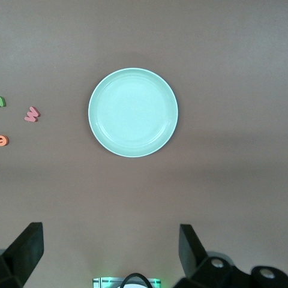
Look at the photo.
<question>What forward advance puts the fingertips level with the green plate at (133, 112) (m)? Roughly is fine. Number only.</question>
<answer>0.38</answer>
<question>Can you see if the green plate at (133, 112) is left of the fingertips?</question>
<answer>no</answer>
